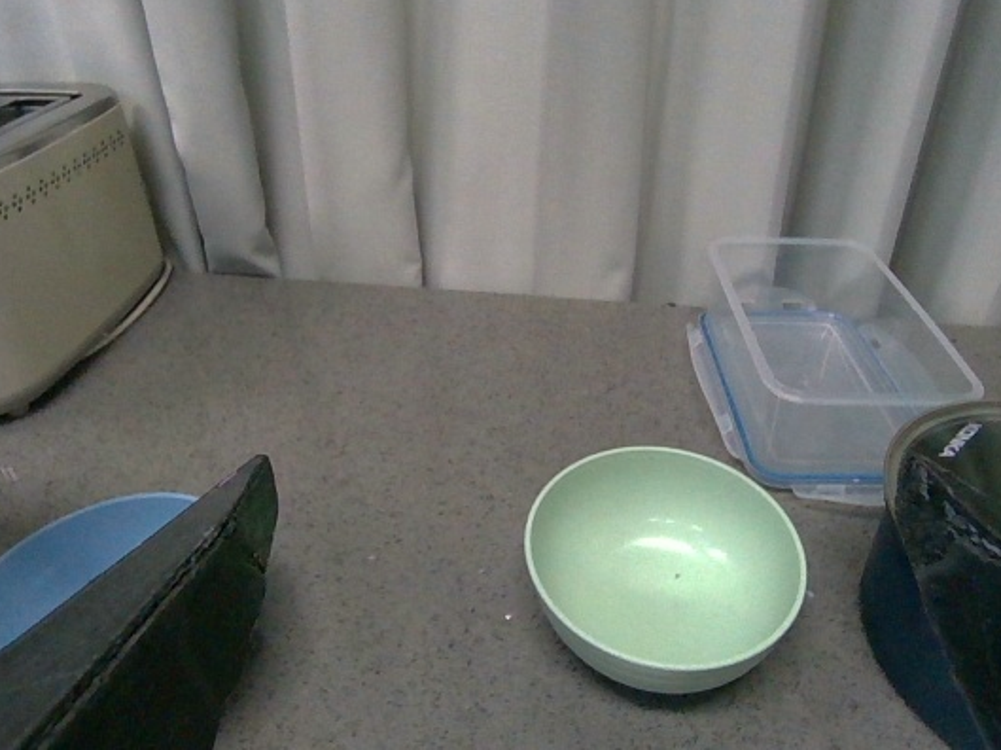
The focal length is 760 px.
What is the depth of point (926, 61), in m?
0.55
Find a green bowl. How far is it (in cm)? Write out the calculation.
Position in the image: (667, 565)
Endpoints: (567, 469), (758, 660)
Apparent span = sqrt((758 - 567)^2 + (660 - 469)^2) = 270 px
Actual span ≈ 13.4 cm
Distance = focal length * actual span / apparent span = 760 * 13.4 / 270 = 37.7 cm
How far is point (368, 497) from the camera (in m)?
0.48
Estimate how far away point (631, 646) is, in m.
0.37
